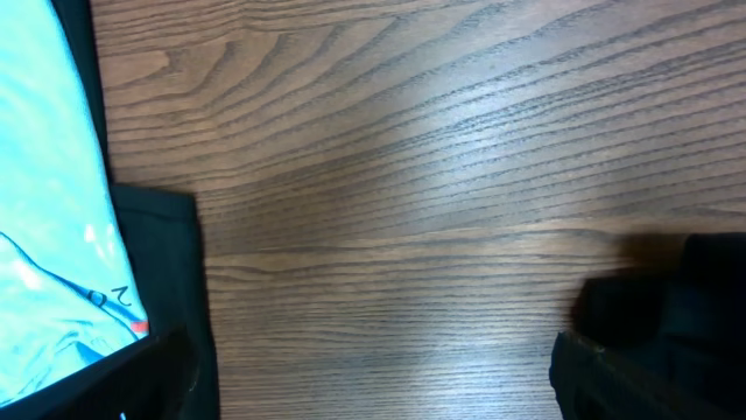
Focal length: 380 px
What is the fingertip distance to the light blue garment at pixel x=71, y=307 in inches? A rough figure will do.

~9 inches

